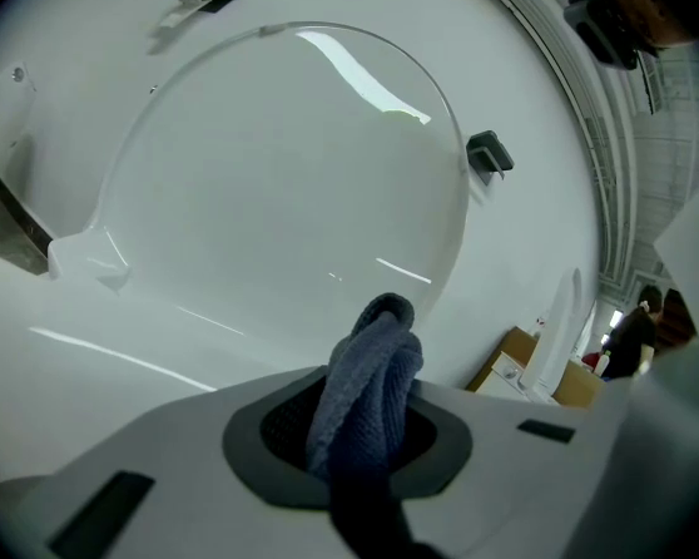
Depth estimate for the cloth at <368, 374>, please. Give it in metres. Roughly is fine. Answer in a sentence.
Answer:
The cloth at <368, 374> lies at roughly 0.07 metres from the camera.
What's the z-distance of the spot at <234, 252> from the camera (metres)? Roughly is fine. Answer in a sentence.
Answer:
Measured from the camera, the spot at <234, 252> is 0.13 metres away.
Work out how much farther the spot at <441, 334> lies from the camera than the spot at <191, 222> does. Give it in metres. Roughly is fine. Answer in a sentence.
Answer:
The spot at <441, 334> is farther from the camera than the spot at <191, 222> by 0.61 metres.
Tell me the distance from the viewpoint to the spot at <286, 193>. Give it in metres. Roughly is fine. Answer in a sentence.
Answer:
The camera sees the spot at <286, 193> at a depth of 0.14 metres.
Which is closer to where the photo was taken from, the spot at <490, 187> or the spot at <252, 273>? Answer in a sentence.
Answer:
Checking the spot at <490, 187> against the spot at <252, 273>, the one with less depth is the spot at <252, 273>.
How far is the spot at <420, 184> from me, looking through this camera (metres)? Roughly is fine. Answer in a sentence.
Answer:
In camera coordinates, the spot at <420, 184> has a depth of 0.18 metres.
